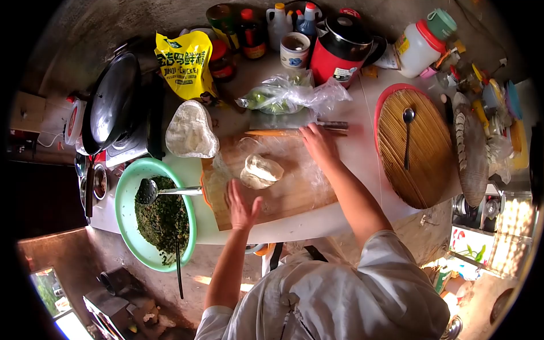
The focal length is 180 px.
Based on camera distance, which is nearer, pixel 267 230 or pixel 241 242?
pixel 241 242

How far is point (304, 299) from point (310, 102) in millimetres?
441

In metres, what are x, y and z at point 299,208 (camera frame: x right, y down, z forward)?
(0.080, 0.114, 0.511)

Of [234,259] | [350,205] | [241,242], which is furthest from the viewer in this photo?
[241,242]

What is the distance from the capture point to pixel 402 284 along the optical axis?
13.4 cm

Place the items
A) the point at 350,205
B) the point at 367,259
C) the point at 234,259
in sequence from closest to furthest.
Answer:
the point at 367,259, the point at 350,205, the point at 234,259

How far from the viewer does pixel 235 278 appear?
35.4 cm

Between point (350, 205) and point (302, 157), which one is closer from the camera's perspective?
point (350, 205)

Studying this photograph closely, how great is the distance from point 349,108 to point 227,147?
42.8 cm

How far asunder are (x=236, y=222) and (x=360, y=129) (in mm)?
494

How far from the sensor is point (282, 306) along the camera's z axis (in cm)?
21.6

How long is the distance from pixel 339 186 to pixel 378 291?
0.247 meters

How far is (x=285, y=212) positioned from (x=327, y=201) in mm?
130

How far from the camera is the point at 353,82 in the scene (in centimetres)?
53.4

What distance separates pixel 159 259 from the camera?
0.463 meters

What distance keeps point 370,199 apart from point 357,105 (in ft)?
1.212

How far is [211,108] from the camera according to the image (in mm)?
542

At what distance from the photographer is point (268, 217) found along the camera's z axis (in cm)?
50.9

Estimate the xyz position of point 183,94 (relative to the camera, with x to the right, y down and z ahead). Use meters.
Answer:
(-0.288, -0.242, 0.475)

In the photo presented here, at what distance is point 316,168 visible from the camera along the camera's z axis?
1.693ft

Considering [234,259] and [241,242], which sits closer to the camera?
[234,259]

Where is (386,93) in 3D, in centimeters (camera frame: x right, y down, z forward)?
(33.9, -22.8, 40.5)

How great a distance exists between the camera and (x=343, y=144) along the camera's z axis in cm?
53.2
